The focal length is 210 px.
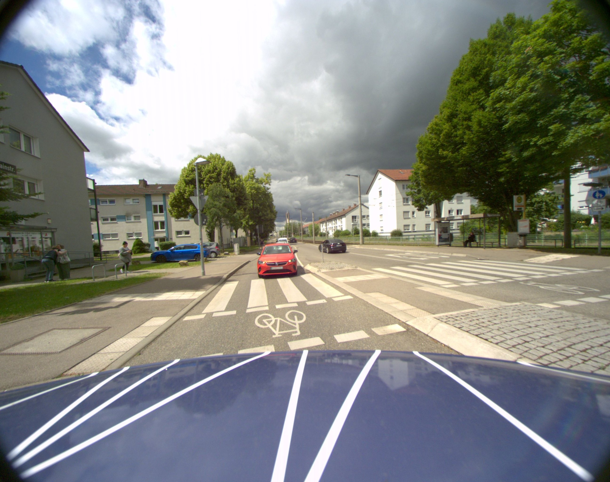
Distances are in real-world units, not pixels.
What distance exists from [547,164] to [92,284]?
21.3 metres

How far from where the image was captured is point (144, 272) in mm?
12718

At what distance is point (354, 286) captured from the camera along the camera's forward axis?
23.0ft

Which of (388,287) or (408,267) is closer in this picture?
(388,287)

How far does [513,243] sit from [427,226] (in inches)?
1246

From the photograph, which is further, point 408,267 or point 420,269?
point 408,267

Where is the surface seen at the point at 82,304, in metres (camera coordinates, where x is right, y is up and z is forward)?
(-6.14, -1.67, 5.87)

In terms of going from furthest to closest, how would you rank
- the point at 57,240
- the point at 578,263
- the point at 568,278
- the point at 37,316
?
the point at 57,240 → the point at 578,263 → the point at 568,278 → the point at 37,316

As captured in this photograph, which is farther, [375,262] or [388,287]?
[375,262]

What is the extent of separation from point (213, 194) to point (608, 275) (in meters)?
28.0

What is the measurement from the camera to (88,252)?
59.3ft

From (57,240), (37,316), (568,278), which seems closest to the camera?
(37,316)

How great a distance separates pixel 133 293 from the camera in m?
7.07

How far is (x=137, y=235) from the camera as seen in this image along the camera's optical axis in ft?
110

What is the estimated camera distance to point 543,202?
73.4 ft

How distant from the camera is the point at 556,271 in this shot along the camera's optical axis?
808 cm

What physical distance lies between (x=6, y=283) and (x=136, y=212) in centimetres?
2669

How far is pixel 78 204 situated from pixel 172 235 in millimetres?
17141

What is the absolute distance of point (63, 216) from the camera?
51.4 ft

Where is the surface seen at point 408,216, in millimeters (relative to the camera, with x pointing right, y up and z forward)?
(20446, 5394, 42873)

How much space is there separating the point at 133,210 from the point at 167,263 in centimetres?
2313

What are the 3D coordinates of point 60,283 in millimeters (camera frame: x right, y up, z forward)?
(-11106, -1821, 9684)

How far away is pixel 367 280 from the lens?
304 inches
